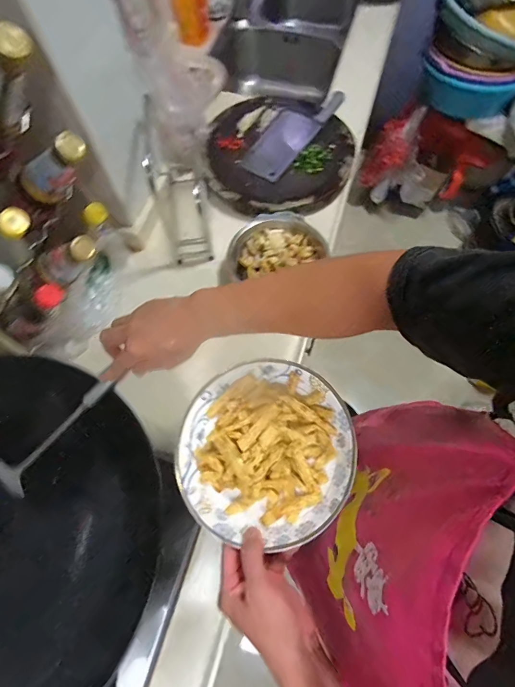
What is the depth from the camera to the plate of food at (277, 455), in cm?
44.3
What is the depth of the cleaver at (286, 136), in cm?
91.5
